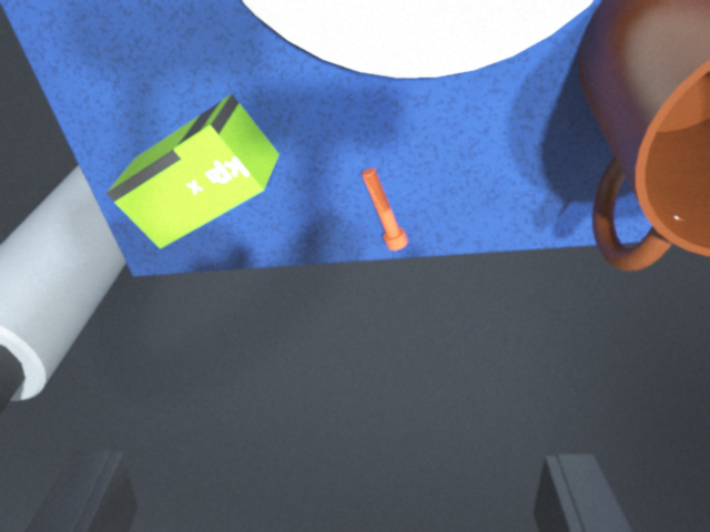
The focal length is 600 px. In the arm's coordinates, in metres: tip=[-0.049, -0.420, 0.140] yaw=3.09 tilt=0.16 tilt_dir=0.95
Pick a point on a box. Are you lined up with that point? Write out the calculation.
Box: pixel (195, 173)
Spot straight below the gripper: (394, 70)
Offset right in the image ~ -0.094 m
Offset up in the image ~ -0.040 m
Image right, in the arm's axes = (cos(yaw), sin(yaw)) = (cos(3.09), sin(3.09)) = (-0.999, 0.052)
Image up, in the arm's axes = (-sin(yaw), cos(yaw)) = (-0.052, -0.999)
Move = offset right * image right + offset up * image up = -0.094 * (-0.999, 0.052) + (-0.040) * (-0.052, -0.999) = (0.096, 0.035) m
Target = tip + move = (-0.049, -0.420) + (0.096, 0.035) = (0.047, -0.385) m
Length of the move = sqrt(0.096**2 + 0.035**2) = 0.102 m
Lined up (within 0.02 m)? 0.102 >= 0.02, so no
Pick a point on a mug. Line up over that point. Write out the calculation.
Mug: pixel (629, 108)
Spot straight below the gripper: (394, 70)
Offset right in the image ~ 0.085 m
Offset up in the image ~ 0.018 m, after correcting for the viewing angle (in raw pixels, the point is below the landing spot)
Image right, in the arm's axes = (cos(yaw), sin(yaw)) = (cos(3.09), sin(3.09)) = (-0.999, 0.052)
Image up, in the arm's axes = (-sin(yaw), cos(yaw)) = (-0.052, -0.999)
Move = offset right * image right + offset up * image up = 0.085 * (-0.999, 0.052) + 0.018 * (-0.052, -0.999) = (-0.086, -0.014) m
Target = tip + move = (-0.049, -0.420) + (-0.086, -0.014) = (-0.135, -0.434) m
Length of the move = sqrt((-0.086)**2 + (-0.014)**2) = 0.087 m
Lined up before the move (within 0.02 m)? 0.087 >= 0.02, so no
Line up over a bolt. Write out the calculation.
Bolt: pixel (384, 211)
Spot straight below the gripper: (394, 70)
Offset right in the image ~ -0.003 m
Offset up in the image ~ -0.076 m
Image right, in the arm's axes = (cos(yaw), sin(yaw)) = (cos(3.09), sin(3.09)) = (-0.999, 0.052)
Image up, in the arm's axes = (-sin(yaw), cos(yaw)) = (-0.052, -0.999)
Move = offset right * image right + offset up * image up = -0.003 * (-0.999, 0.052) + (-0.076) * (-0.052, -0.999) = (0.007, 0.076) m
Target = tip + move = (-0.049, -0.420) + (0.007, 0.076) = (-0.042, -0.344) m
Length of the move = sqrt(0.007**2 + 0.076**2) = 0.076 m
Lined up before the move (within 0.02 m)? 0.076 >= 0.02, so no
